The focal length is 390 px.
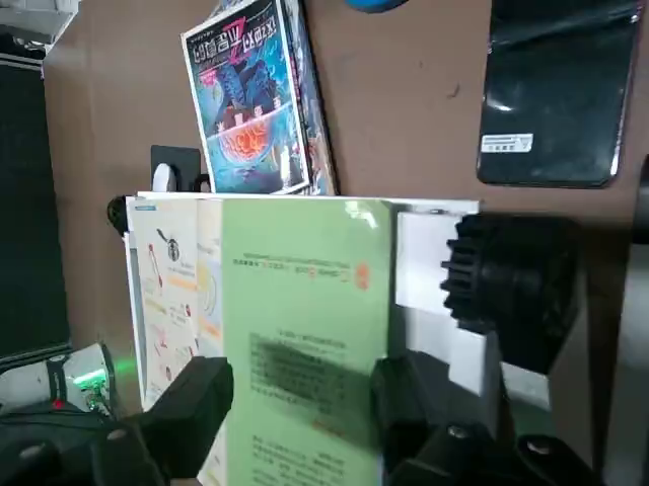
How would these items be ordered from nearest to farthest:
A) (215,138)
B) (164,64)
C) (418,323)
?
(418,323)
(215,138)
(164,64)

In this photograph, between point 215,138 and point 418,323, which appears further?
point 215,138

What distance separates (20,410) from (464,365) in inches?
52.36

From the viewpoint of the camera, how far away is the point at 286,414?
0.606 feet

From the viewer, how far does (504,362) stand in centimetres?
12.9

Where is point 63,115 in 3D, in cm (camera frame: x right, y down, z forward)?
(-88.6, -44.1, 130.2)

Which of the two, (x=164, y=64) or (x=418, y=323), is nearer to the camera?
(x=418, y=323)

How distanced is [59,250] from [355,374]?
6.042 feet

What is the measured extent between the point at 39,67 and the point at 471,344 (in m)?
1.92

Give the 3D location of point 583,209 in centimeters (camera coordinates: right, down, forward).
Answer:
(14.2, -2.1, 21.6)

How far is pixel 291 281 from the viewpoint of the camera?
176 millimetres

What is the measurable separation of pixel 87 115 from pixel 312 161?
97.1 centimetres

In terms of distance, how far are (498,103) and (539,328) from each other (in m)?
0.17

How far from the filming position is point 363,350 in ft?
0.52

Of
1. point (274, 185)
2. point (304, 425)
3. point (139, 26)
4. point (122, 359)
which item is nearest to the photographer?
point (304, 425)

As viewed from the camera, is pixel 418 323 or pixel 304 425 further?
pixel 304 425

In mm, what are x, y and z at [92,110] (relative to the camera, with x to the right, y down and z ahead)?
(-612, -356, 1012)

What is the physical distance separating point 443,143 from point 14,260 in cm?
180.5

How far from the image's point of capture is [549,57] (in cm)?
21.6

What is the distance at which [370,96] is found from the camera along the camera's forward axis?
0.32m

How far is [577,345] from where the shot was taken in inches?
5.59

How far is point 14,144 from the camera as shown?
58.03 inches

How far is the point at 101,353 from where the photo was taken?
1163 millimetres
